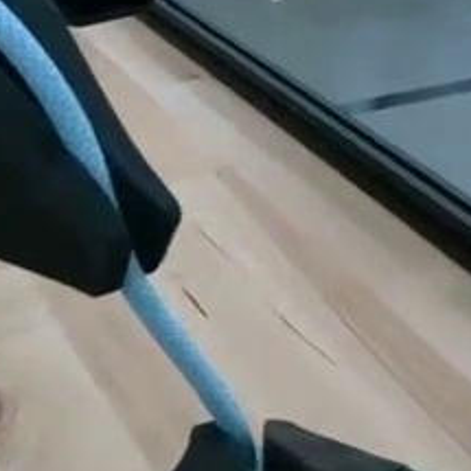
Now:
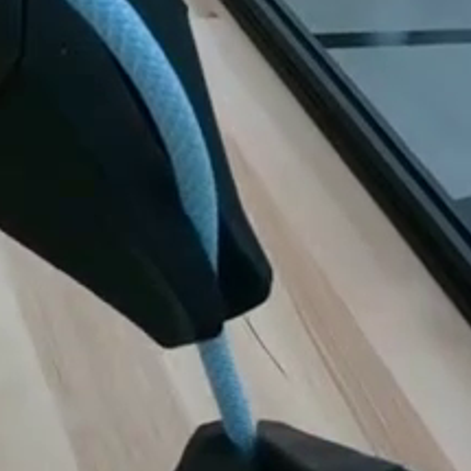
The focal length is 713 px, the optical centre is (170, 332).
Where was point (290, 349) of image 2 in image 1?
[327, 336]
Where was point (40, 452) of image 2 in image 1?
[108, 456]
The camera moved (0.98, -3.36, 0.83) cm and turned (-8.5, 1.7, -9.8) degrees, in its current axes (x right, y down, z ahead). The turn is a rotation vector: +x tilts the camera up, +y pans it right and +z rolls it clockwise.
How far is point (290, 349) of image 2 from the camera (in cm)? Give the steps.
In image 1: (327, 336)
Lens distortion: small
Without the rotation = (327, 336) rotated by (8.5, -1.7, 9.8) degrees = (312, 255)
Disparity in y = 255 - 349 = -94 px
Pixels from centre = 255 - 332 = -77 px
Depth = (focal length * move down - pixels from centre * move ahead) / disparity = (713 * (-3.36) - (-77) * 0.83) / (-94) = (-2395.68 - (-63.91)) / (-94) = -2331.77 / (-94) = 24.8 cm
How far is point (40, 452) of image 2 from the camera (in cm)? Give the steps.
In image 1: (108, 456)
Lens distortion: small
Without the rotation = (108, 456) rotated by (8.5, -1.7, 9.8) degrees = (77, 336)
Disparity in y = 336 - 452 = -116 px
Pixels from centre = 336 - 332 = 4 px
Depth = (focal length * move down - pixels from centre * move ahead) / disparity = (713 * (-3.36) - 4 * 0.83) / (-116) = (-2395.68 - 3.32) / (-116) = -2399 / (-116) = 20.7 cm
